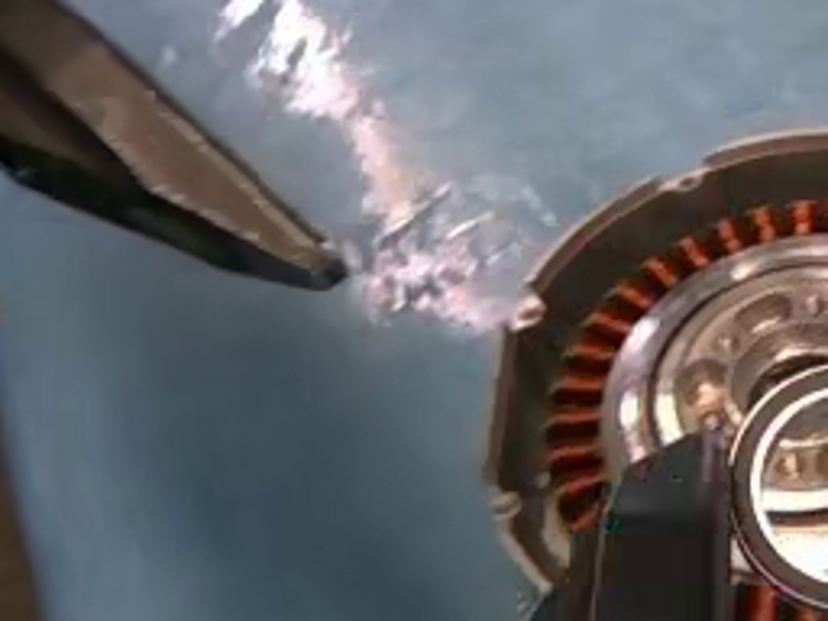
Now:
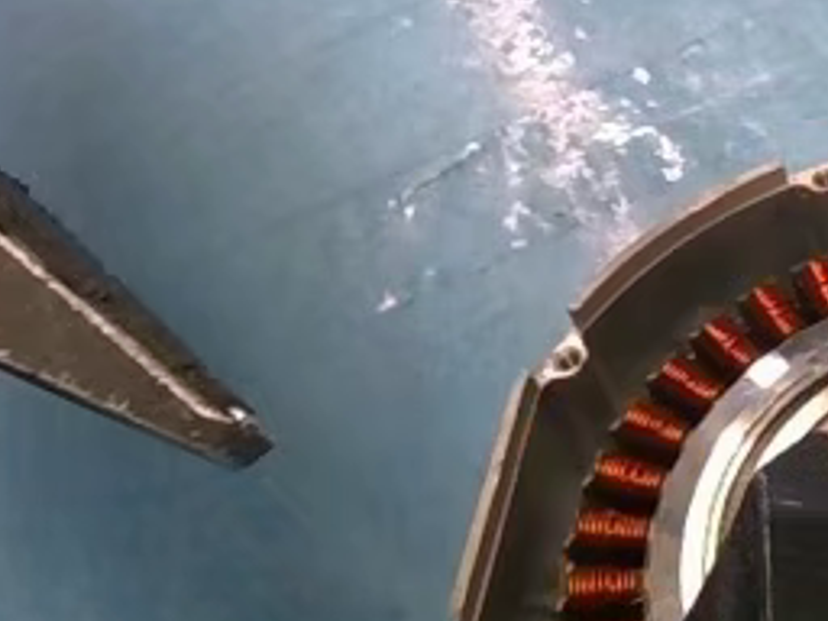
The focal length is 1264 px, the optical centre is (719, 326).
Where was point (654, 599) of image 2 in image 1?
[606, 442]
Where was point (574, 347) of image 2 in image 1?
[534, 305]
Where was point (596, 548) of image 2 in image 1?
[565, 430]
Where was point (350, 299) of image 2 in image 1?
[351, 316]
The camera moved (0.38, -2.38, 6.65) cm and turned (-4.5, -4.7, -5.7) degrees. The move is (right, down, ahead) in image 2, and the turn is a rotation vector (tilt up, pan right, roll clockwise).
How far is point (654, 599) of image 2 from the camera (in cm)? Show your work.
Same point in image 1: (606, 442)
Lens distortion: small
Corrected for the turn = (606, 442) rotated by (4.5, 4.7, 5.7) degrees = (704, 336)
Shift in y = 336 - 599 = -263 px
Pixels from centre = 336 - 326 = 10 px
Depth = (focal length · move down - pixels from centre · move ahead) / shift = (1264 · (-2.38) - 10 · 6.65) / (-263) = (-3008.32 - 66.5) / (-263) = -3074.82 / (-263) = 11.7 cm
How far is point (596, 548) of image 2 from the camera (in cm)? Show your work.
Same point in image 1: (565, 430)
Lens distortion: small
Corrected for the turn = (565, 430) rotated by (4.5, 4.7, 5.7) degrees = (665, 320)
Shift in y = 320 - 548 = -228 px
Pixels from centre = 320 - 326 = -6 px
Depth = (focal length · move down - pixels from centre · move ahead) / shift = (1264 · (-2.38) - (-6) · 6.65) / (-228) = (-3008.32 - (-39.9)) / (-228) = -2968.42 / (-228) = 13.0 cm
